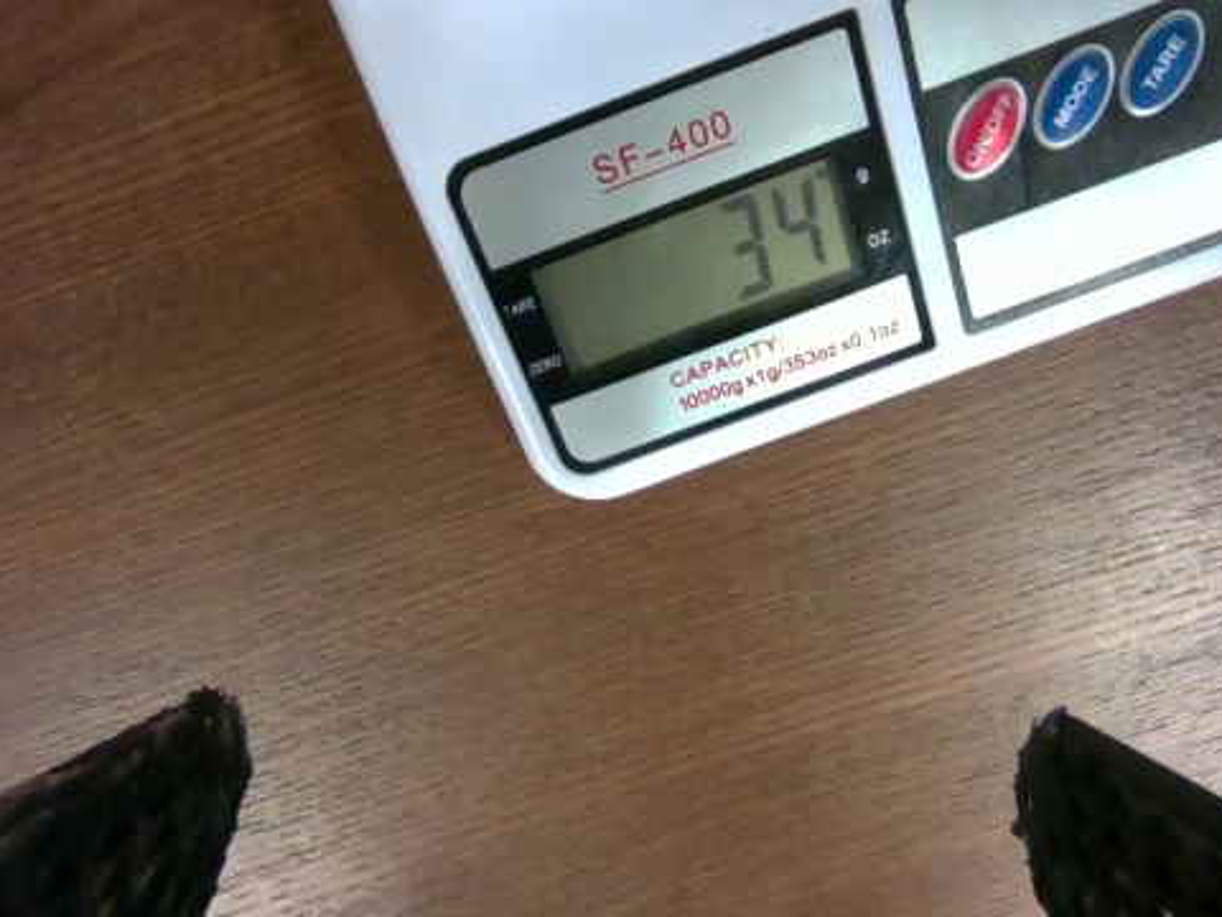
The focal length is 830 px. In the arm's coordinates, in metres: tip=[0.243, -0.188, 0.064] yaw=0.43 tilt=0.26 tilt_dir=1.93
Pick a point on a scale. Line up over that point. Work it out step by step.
Scale: at (780, 205)
Going straight down, the gripper lands at: (637, 553)
Offset right in the picture ≈ 0.023 m
Offset up in the picture ≈ 0.067 m
Picture right, in the arm's axes = (cos(yaw), sin(yaw)) = (cos(0.43), sin(0.43)) = (0.909, 0.417)
Picture up, in the arm's axes = (-sin(yaw), cos(yaw)) = (-0.417, 0.909)
Move = offset right × picture right + offset up × picture up = 0.023 × (0.909, 0.417) + 0.067 × (-0.417, 0.909) = (-0.007, 0.070) m
New position = tip + move = (0.243, -0.188) + (-0.007, 0.070) = (0.236, -0.118) m
Distance to move = √((-0.007)² + 0.070²) = 0.070 m
Already lined up (within 0.02 m)? 0.070 ≥ 0.02, so no
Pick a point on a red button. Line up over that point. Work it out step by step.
Red button: at (989, 126)
Going straight down, the gripper lands at: (637, 553)
Offset right in the picture ≈ 0.056 m
Offset up in the picture ≈ 0.079 m
Picture right, in the arm's axes = (cos(yaw), sin(yaw)) = (cos(0.43), sin(0.43)) = (0.909, 0.417)
Picture up, in the arm's axes = (-sin(yaw), cos(yaw)) = (-0.417, 0.909)
Move = offset right × picture right + offset up × picture up = 0.056 × (0.909, 0.417) + 0.079 × (-0.417, 0.909) = (0.018, 0.095) m
New position = tip + move = (0.243, -0.188) + (0.018, 0.095) = (0.261, -0.093) m
Distance to move = √(0.018² + 0.095²) = 0.097 m
Already lined up (within 0.02 m)? 0.097 ≥ 0.02, so no
